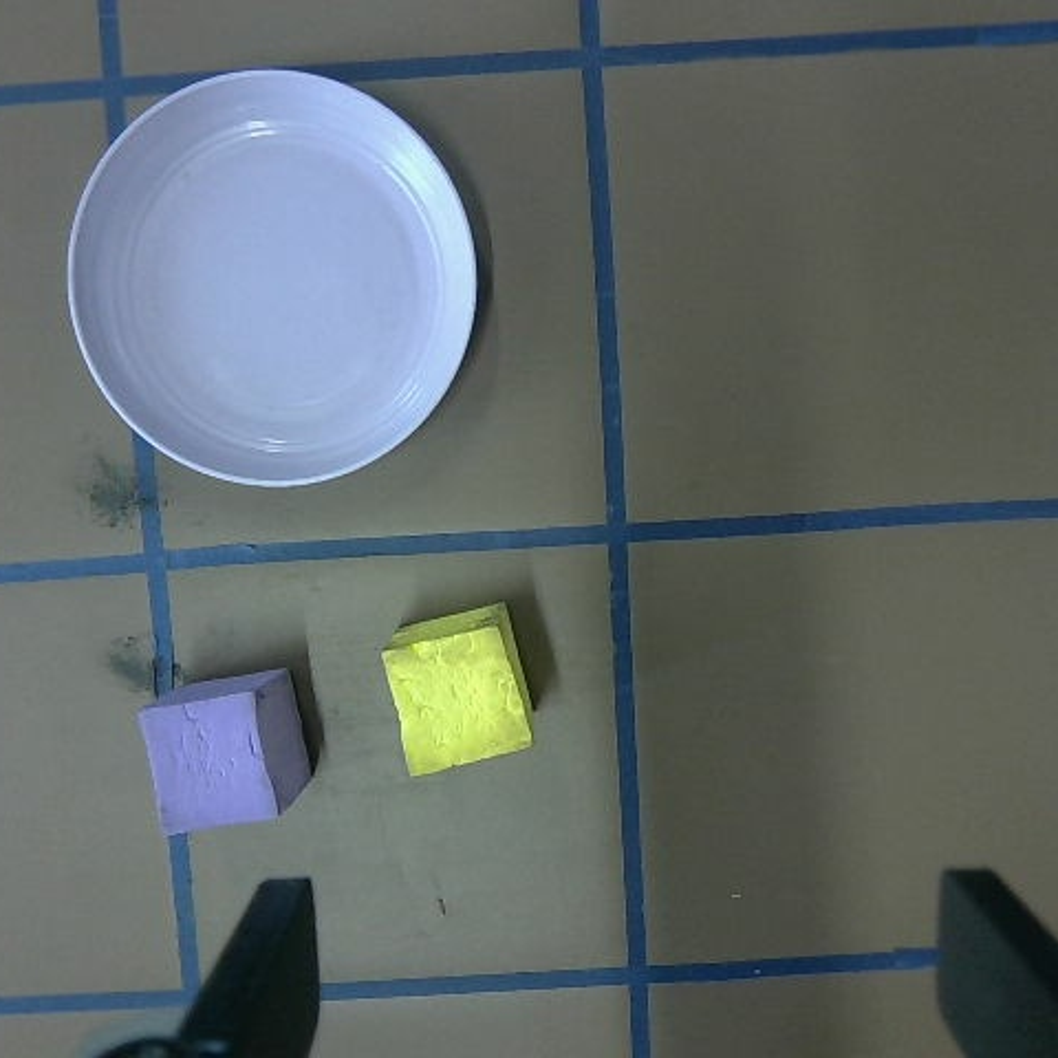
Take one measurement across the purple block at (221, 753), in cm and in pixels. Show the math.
True size ≈ 7.5 cm
Endpoints: (151, 769), (302, 736)
Apparent size = √((302 - 151)² + (769 - 736)²) = 155 px
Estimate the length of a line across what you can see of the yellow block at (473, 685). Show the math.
True size ≈ 6.1 cm
Endpoints: (394, 705), (521, 674)
Apparent size = √((521 - 394)² + (705 - 674)²) = 131 px
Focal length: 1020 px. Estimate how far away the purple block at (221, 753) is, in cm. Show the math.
Distance from the camera = focal length × true size / apparent size = 1020 × 7.5 / 155 = 49.4 cm
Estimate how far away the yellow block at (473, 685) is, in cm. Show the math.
Distance from the camera = focal length × true size / apparent size = 1020 × 6.1 / 131 = 47.5 cm
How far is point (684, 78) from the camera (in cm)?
51.1
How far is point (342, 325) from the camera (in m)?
0.517
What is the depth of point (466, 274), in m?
0.500
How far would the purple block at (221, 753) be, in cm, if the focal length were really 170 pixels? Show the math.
Distance from the camera = focal length × true size / apparent size = 170 × 7.5 / 155 = 8.2 cm
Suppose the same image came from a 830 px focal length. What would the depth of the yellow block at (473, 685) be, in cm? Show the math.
Distance from the camera = focal length × true size / apparent size = 830 × 6.1 / 131 = 38.6 cm
